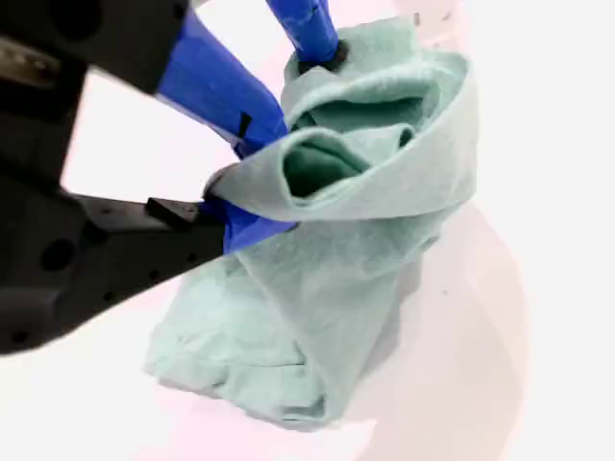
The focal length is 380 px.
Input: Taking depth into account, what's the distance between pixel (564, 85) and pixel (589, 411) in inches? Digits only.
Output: 7.1
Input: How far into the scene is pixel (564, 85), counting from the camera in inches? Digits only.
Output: 8.9
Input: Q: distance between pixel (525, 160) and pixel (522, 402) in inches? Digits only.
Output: 5.1
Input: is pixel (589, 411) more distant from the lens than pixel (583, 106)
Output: No.
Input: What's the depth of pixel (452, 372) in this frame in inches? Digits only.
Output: 7.1
